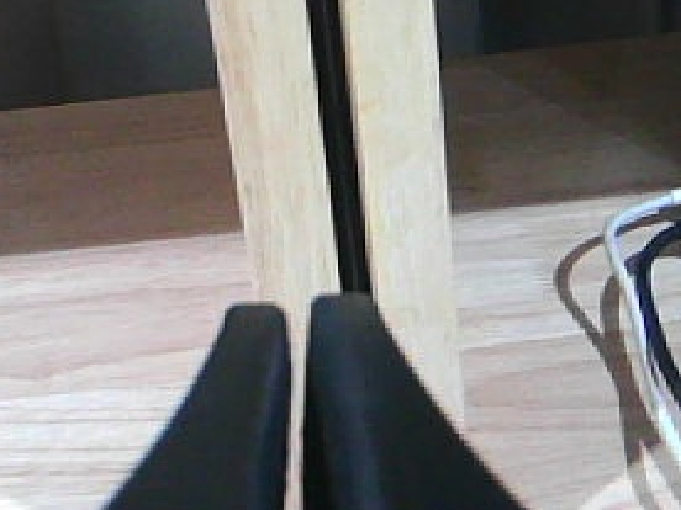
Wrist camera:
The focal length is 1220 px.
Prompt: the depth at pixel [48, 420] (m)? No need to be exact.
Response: 0.38

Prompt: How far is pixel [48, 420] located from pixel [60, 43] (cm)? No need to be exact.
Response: 31

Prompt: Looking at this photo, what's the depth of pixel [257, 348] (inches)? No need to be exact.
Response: 4

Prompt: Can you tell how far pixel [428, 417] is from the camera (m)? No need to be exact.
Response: 0.10

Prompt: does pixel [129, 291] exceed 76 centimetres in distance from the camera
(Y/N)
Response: N

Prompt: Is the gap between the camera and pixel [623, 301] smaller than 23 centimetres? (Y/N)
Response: N

